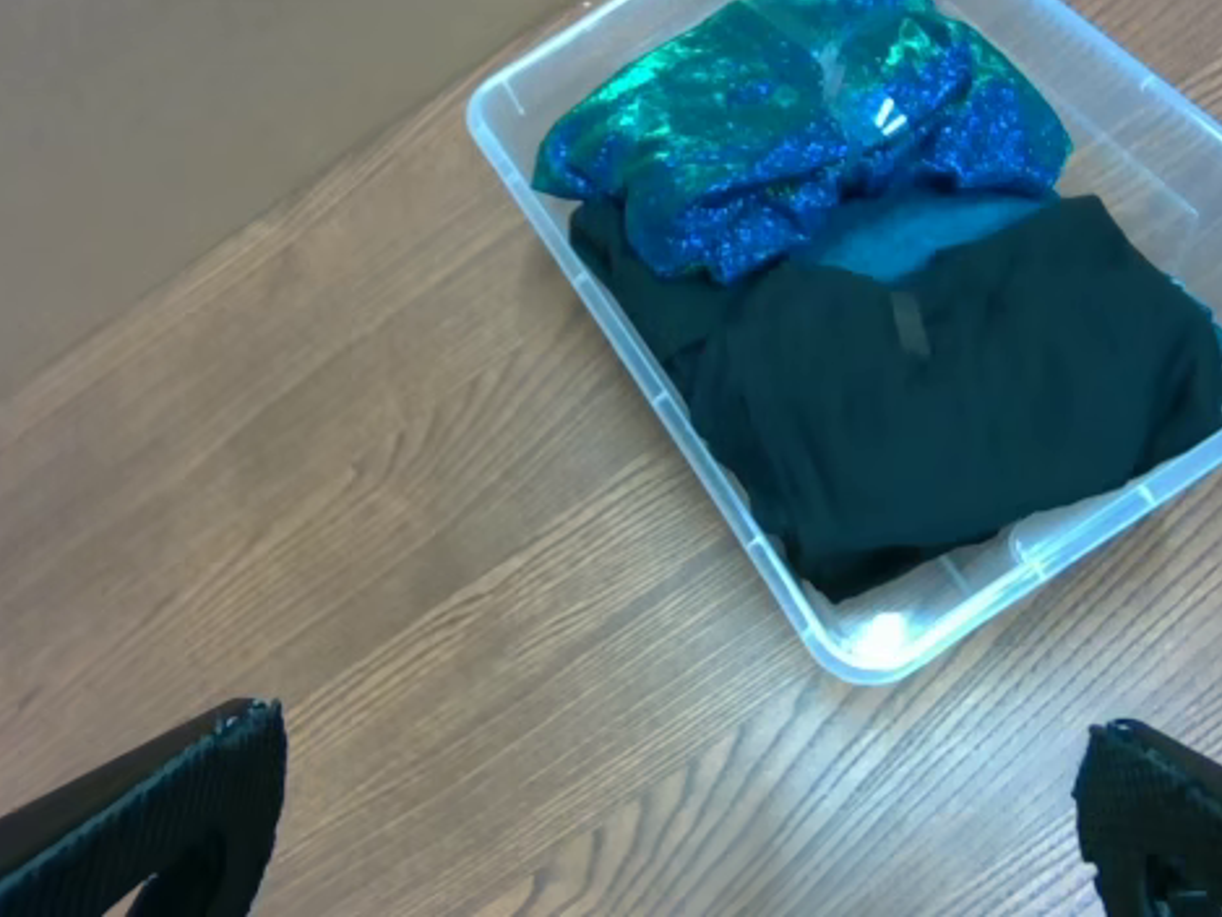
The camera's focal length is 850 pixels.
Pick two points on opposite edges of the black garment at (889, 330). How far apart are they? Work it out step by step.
Physical span ≈ 21.6 cm
Opposite edges: (691, 412), (1125, 234)
Span in pixels = √((1125 - 691)² + (412 - 234)²) = 469 px
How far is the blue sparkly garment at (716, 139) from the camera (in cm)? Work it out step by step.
Physical span ≈ 24.8 cm
Opposite edges: (538, 189), (1006, 60)
Span in pixels = √((1006 - 538)² + (189 - 60)²) = 485 px
Depth = focal length × physical span / span in pixels = 850 × 24.8 / 485 = 43.5 cm
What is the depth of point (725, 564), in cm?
48.3
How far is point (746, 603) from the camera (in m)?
0.47
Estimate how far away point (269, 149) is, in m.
0.63
